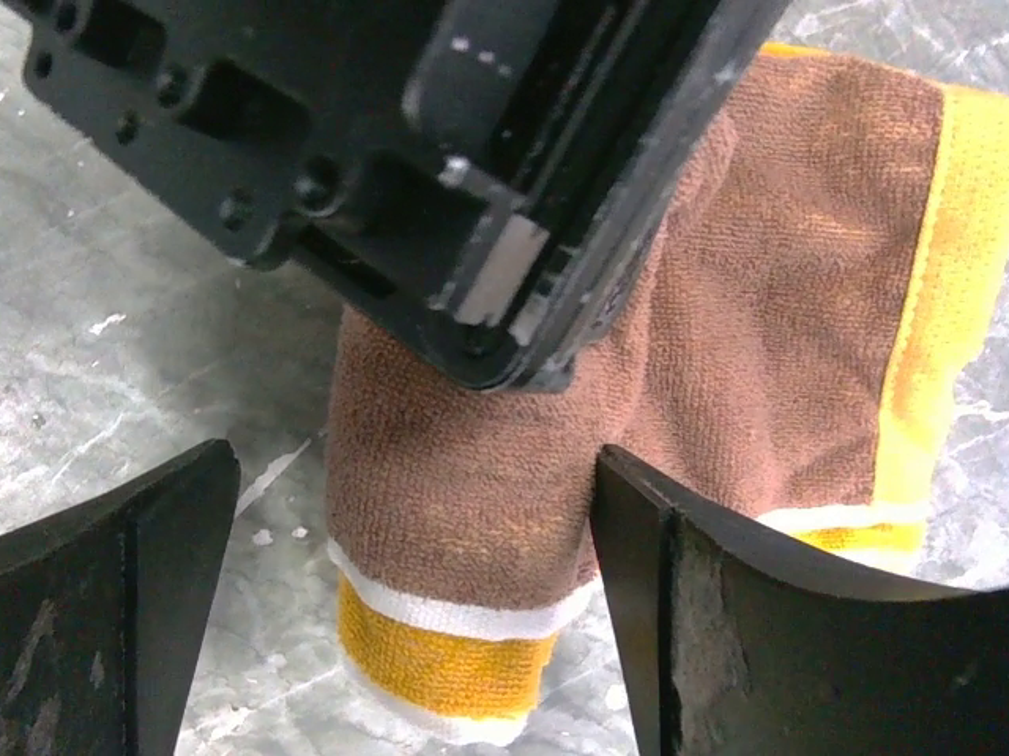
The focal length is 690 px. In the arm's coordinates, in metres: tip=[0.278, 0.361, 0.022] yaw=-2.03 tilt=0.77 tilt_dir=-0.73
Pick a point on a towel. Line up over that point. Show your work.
Towel: at (770, 370)
Spot straight below the gripper: (410, 460)
Gap right in the picture ≈ 0.086 m
Gap up in the picture ≈ 0.018 m
Picture right, in the arm's axes = (cos(yaw), sin(yaw)) = (cos(-2.03), sin(-2.03)) = (-0.443, -0.896)
Picture up, in the arm's axes = (-sin(yaw), cos(yaw)) = (0.896, -0.443)
Move = gap right · picture right + gap up · picture up = 0.086 · (-0.443, -0.896) + 0.018 · (0.896, -0.443) = (-0.022, -0.085) m
Goal = tip + move = (0.278, 0.361) + (-0.022, -0.085) = (0.256, 0.276) m
Distance to move = √((-0.022)² + (-0.085)²) = 0.088 m
Already lined up (within 0.02 m)? 0.088 ≥ 0.02, so no
